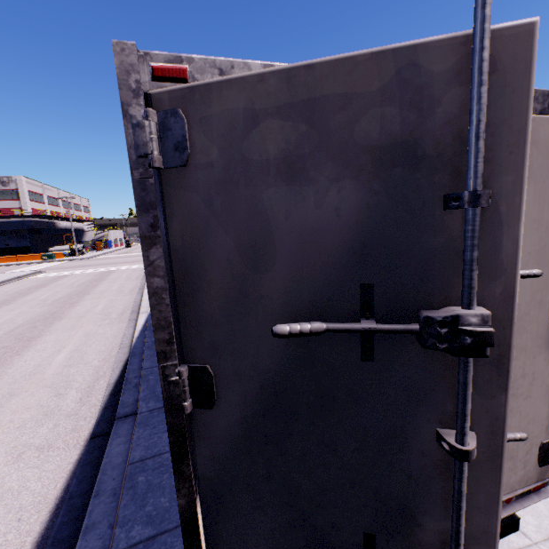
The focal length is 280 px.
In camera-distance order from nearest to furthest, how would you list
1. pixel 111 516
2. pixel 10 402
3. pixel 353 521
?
pixel 353 521, pixel 111 516, pixel 10 402

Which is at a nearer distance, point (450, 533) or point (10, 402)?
point (450, 533)

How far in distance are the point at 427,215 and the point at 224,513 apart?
1604 mm

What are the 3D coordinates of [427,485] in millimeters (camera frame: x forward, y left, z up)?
(1127, -608, -837)

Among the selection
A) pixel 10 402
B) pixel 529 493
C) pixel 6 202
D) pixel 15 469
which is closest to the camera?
pixel 529 493

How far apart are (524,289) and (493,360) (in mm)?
1202

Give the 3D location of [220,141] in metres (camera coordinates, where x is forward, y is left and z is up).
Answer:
(1.06, 0.20, 0.50)

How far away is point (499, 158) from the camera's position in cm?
88

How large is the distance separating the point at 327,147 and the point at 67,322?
540 inches

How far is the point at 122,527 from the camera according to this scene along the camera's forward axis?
9.93 feet

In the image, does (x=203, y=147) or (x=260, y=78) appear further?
(x=203, y=147)

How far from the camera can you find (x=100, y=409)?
17.9ft

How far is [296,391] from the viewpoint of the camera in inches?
46.4

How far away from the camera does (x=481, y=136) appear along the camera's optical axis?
82cm

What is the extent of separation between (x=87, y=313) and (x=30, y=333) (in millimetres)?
2426

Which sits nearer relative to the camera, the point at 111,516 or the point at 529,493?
the point at 529,493

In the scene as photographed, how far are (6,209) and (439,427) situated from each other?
71.5 m

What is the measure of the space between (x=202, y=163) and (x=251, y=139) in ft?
0.69

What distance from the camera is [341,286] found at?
1061mm

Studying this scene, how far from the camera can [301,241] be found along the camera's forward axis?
1.06 metres

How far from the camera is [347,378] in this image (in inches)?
44.1

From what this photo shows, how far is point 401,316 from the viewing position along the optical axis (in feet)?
3.39

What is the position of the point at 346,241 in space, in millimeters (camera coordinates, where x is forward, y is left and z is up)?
(1028, -259, 121)
